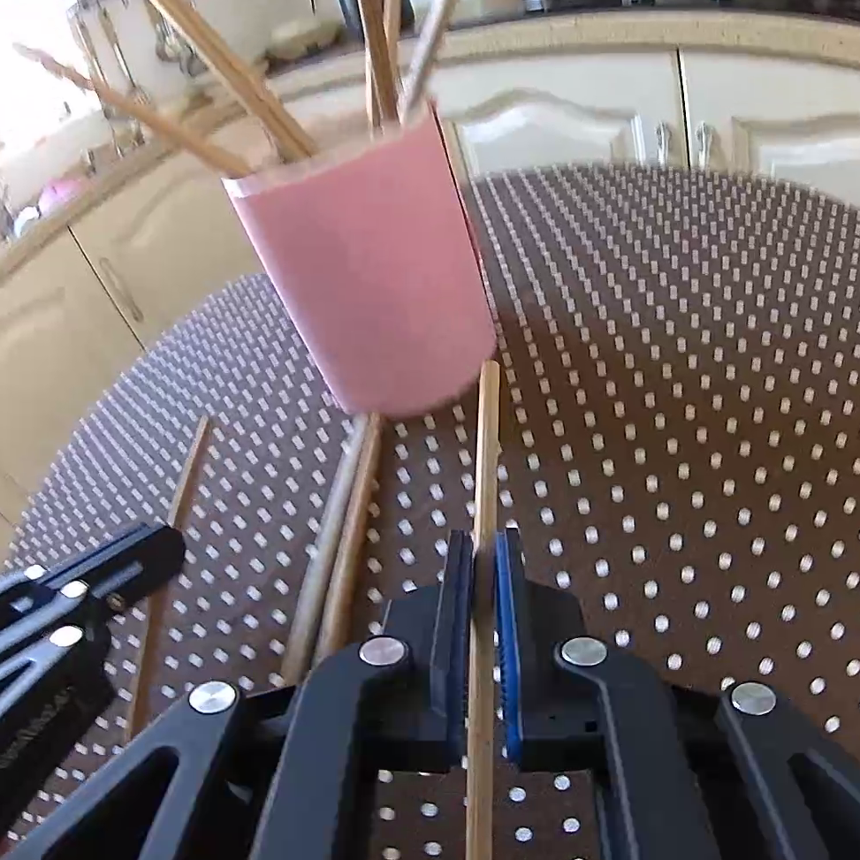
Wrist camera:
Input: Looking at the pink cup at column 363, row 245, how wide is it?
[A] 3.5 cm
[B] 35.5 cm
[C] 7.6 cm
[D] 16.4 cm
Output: C
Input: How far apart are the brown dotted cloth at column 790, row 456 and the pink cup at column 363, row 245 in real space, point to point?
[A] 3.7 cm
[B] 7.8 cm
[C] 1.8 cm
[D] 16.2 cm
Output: D
